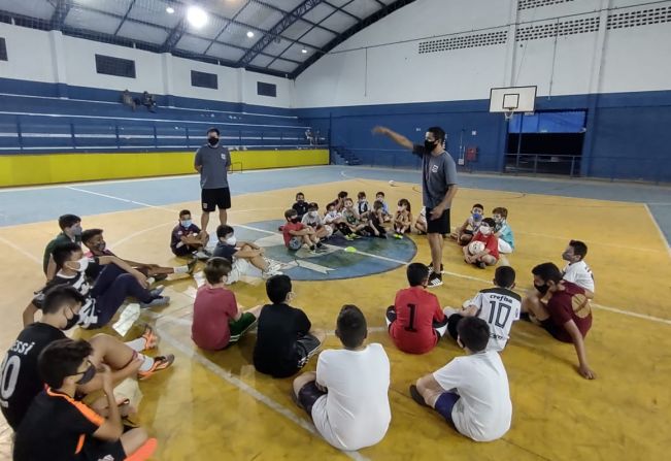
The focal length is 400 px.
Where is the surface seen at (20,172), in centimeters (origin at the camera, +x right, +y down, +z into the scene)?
(-1181, -216, 1498)

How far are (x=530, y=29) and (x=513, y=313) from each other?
23.0 m

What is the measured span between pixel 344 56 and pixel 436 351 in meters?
29.3

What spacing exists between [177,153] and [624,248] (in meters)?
18.9

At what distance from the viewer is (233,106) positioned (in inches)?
1163

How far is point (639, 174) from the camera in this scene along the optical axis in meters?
20.0

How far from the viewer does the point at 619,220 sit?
10.4m

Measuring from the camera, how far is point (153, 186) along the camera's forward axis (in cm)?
1566

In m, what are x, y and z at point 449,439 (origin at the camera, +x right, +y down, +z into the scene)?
(0.80, 1.47, 2.81)

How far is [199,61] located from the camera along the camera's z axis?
27.0m

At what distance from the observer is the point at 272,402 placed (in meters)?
3.18

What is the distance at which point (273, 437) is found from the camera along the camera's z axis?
2.81 m

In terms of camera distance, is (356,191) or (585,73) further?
(585,73)

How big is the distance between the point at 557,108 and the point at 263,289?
21455 millimetres

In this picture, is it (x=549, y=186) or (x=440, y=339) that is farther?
(x=549, y=186)

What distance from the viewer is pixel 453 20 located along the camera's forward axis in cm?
2417

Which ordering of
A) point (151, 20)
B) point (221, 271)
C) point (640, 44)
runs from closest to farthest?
1. point (221, 271)
2. point (640, 44)
3. point (151, 20)

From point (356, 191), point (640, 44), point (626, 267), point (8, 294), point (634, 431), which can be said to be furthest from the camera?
point (640, 44)

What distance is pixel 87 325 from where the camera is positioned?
405 cm

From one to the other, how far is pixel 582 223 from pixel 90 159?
18302 millimetres

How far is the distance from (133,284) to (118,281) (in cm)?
16

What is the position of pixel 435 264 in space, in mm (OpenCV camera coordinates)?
(1443, 491, 5777)

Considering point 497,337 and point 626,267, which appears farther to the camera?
point 626,267
